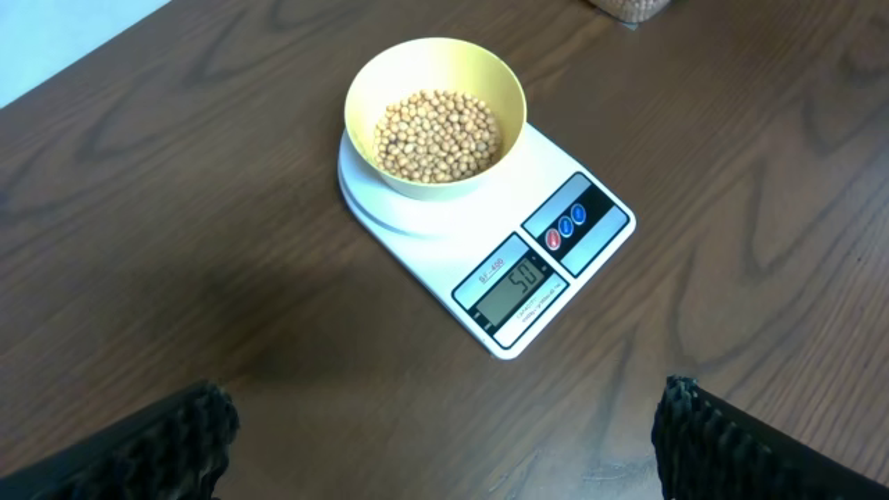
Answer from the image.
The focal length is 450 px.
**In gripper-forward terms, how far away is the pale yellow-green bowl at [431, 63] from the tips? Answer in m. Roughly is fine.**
Around 0.28m

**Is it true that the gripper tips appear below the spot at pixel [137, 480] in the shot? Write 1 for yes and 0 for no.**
0

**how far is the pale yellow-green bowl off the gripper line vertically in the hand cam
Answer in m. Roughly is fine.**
Up: 0.05m

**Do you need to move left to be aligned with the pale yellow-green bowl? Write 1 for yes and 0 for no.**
1

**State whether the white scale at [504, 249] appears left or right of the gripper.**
Right

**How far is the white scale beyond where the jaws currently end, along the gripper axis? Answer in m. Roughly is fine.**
Around 0.22m

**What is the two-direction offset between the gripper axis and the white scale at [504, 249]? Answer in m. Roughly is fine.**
Right: 0.04m / down: 0.07m

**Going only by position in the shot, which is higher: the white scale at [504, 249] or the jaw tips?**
The white scale at [504, 249]

